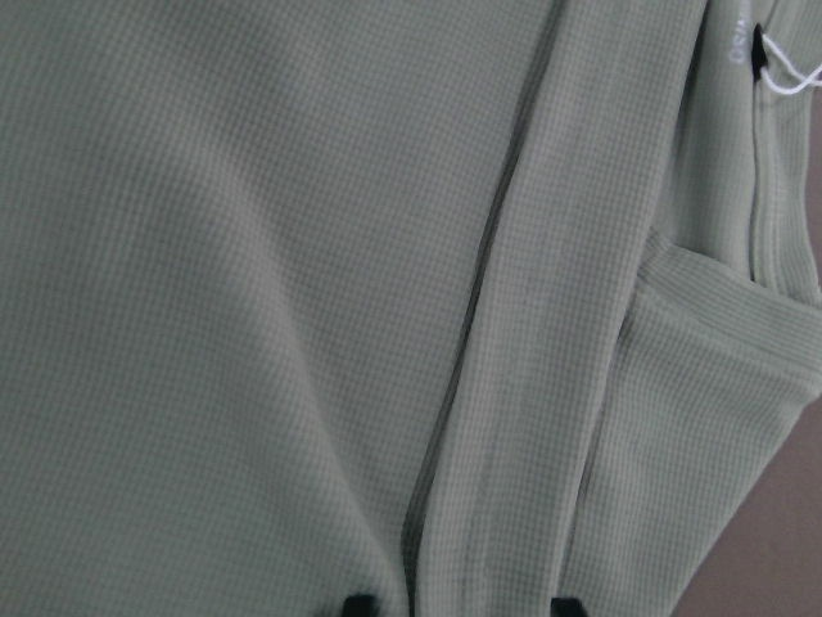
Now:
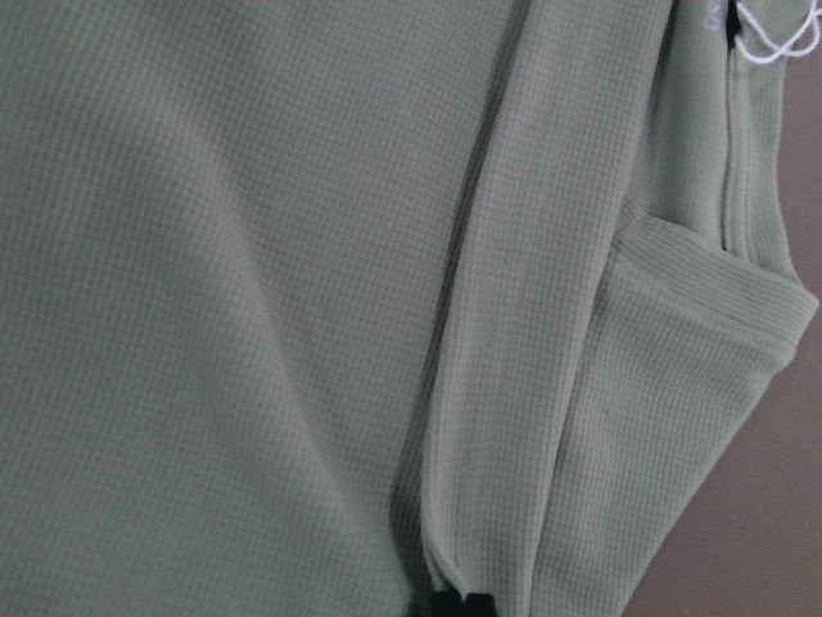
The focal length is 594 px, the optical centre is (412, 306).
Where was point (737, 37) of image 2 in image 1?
[763, 69]
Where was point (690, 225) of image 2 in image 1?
[718, 256]
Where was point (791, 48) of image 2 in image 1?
[817, 77]
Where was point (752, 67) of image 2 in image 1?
[778, 98]
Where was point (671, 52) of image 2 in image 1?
[696, 84]
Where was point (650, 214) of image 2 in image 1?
[677, 245]
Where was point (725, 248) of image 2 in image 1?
[753, 279]
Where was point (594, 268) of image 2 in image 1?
[621, 299]
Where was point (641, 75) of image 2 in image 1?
[667, 107]
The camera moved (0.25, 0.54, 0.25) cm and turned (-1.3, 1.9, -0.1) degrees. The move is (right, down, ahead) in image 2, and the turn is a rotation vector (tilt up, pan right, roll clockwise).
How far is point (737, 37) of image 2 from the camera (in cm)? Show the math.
In image 1: (763, 69)
Lens distortion: small
Corrected for the turn = (763, 69) rotated by (1.3, -1.9, 0.1) degrees = (740, 58)
Parallax in y = 58 - 37 = 21 px
Pixels from centre = 58 - 306 = -248 px
Depth = (focal length * move down - pixels from centre * move ahead) / parallax = (594 * 0.54 - (-248) * 0.25) / 21 = (320.76 - (-62)) / 21 = 382.76 / 21 = 18.2 cm
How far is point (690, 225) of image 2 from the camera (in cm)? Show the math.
In image 1: (718, 256)
Lens distortion: small
Corrected for the turn = (718, 256) rotated by (1.3, -1.9, 0.1) degrees = (694, 244)
Parallax in y = 244 - 225 = 19 px
Pixels from centre = 244 - 306 = -62 px
Depth = (focal length * move down - pixels from centre * move ahead) / parallax = (594 * 0.54 - (-62) * 0.25) / 19 = (320.76 - (-15.5)) / 19 = 336.26 / 19 = 17.7 cm
